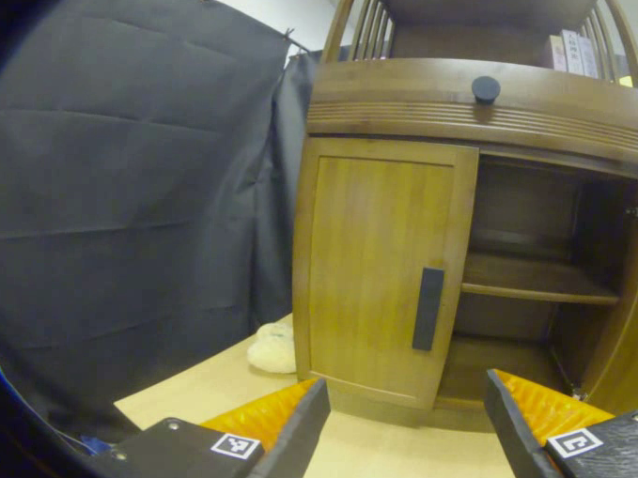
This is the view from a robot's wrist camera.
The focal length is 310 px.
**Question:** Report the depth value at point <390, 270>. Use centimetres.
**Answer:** 45.8 cm

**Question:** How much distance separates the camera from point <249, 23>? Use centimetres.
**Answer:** 110.6 cm

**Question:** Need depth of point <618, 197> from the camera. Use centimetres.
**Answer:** 32.8 cm

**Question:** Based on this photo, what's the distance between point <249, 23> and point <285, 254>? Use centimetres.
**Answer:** 131.4 cm

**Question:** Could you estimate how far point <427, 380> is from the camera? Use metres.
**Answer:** 0.461 m

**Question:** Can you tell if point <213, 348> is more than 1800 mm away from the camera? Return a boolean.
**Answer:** false

